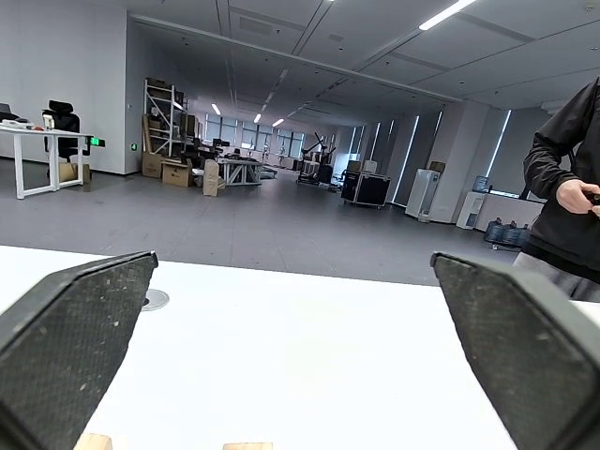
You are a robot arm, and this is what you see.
depth order the spot at pixel [543, 135] vs the spot at pixel [332, 381] - farther = spot at pixel [543, 135]
depth order the spot at pixel [491, 326] vs the spot at pixel [369, 355] - farther = spot at pixel [369, 355]
depth order the spot at pixel [203, 324] vs the spot at pixel [214, 411] - farther = spot at pixel [203, 324]
